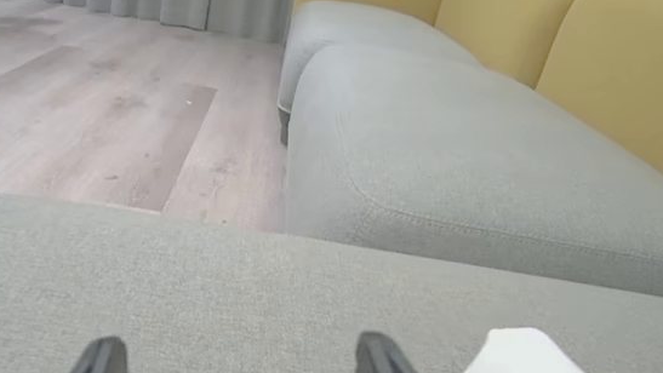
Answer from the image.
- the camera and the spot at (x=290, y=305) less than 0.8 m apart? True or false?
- true
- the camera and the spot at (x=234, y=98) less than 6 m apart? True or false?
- true
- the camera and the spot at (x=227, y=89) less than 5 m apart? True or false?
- true
